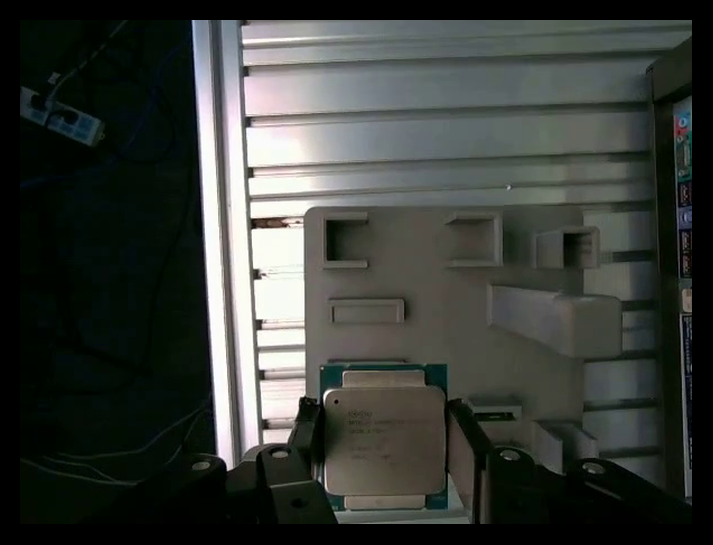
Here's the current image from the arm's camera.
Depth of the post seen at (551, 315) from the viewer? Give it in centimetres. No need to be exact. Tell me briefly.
Roughly 22 cm.

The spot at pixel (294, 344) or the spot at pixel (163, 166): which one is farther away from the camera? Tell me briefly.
The spot at pixel (163, 166) is the more distant one.

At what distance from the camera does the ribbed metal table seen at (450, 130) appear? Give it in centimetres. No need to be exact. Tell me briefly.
I'd say 35 cm.

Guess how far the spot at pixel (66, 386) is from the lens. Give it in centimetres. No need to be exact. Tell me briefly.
Maybe 117 cm.

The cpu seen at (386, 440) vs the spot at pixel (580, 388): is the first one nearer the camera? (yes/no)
yes

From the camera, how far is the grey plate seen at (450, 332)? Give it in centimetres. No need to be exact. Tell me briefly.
Approximately 34 cm.

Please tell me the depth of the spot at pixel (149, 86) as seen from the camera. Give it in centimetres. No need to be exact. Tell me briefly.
Around 117 cm.

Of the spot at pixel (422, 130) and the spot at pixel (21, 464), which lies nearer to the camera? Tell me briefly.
The spot at pixel (422, 130) is closer to the camera.

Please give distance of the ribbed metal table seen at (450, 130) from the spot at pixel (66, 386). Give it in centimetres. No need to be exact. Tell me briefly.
Best guess: 125 cm.

